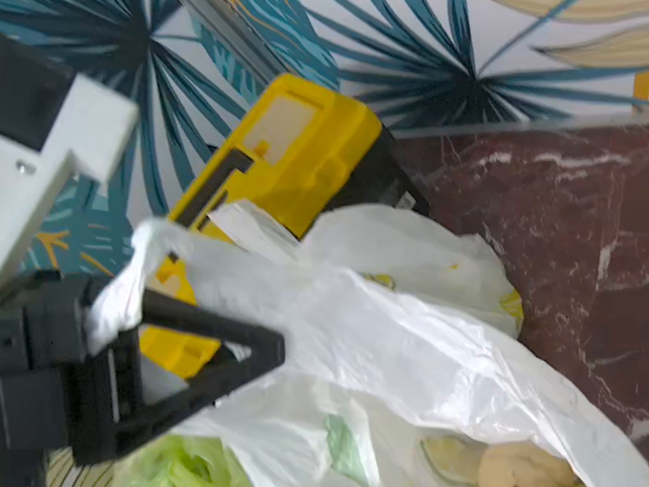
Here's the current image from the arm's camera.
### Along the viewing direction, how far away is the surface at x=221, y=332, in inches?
around 10.5 inches

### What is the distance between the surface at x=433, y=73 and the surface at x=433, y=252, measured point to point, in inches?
around 13.2 inches

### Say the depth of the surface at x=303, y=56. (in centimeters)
around 85.3 centimeters

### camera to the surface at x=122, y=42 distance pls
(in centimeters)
around 79.5 centimeters

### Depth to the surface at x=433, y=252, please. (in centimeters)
around 46.5 centimeters

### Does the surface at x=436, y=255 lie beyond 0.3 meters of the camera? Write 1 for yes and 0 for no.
1

